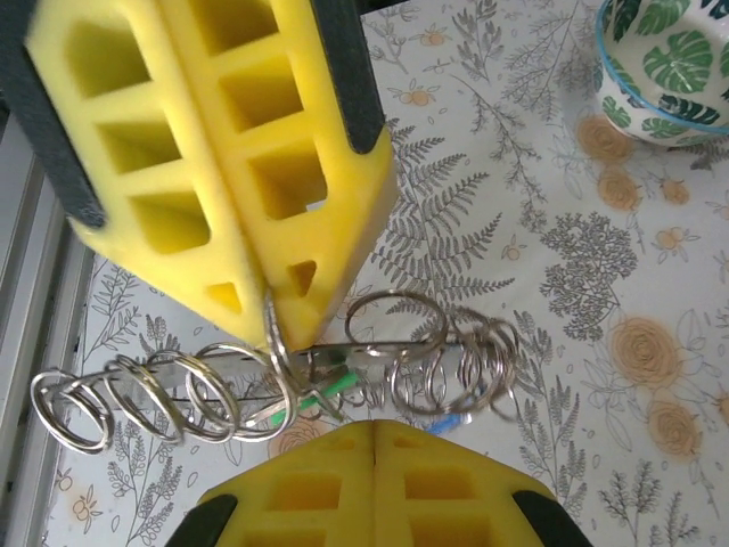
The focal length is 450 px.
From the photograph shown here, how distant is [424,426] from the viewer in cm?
22.7

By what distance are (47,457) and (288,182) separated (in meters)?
0.231

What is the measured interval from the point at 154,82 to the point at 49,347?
0.232m

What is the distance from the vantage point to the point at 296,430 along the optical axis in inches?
8.72

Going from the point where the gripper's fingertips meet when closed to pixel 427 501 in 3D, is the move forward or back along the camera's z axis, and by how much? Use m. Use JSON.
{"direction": "back", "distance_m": 0.032}

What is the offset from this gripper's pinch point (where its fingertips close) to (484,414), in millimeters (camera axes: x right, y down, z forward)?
(60, 38, 138)

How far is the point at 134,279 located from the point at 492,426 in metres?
0.208

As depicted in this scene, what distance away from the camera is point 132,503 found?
20.4 centimetres

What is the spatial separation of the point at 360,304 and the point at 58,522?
172 mm

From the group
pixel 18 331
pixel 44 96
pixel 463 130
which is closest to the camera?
pixel 44 96

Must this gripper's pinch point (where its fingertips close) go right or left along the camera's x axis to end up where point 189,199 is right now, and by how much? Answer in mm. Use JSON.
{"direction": "left", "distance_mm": 29}

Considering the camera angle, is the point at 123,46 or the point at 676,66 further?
the point at 676,66

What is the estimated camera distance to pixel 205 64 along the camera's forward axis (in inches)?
2.38

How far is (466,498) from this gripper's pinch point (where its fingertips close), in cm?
2.7

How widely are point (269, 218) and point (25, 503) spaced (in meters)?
0.227

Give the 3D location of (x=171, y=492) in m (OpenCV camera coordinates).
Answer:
(-0.092, 0.103, 0.207)

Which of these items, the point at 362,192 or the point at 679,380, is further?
the point at 679,380

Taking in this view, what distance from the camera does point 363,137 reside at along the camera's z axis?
63mm

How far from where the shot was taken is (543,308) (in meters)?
0.255

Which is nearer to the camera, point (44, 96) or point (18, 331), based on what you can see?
point (44, 96)

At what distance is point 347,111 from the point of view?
6.2 centimetres

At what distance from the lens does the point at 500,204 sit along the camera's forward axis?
27.8 centimetres

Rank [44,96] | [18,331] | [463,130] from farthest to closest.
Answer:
1. [463,130]
2. [18,331]
3. [44,96]

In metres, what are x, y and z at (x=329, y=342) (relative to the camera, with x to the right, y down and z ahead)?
(-0.020, 0.037, 0.239)

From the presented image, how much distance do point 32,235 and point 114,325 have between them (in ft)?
0.250

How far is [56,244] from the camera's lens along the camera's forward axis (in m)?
0.251

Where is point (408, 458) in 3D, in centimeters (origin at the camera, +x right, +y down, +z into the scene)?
(0.7, 3.0, 7.2)
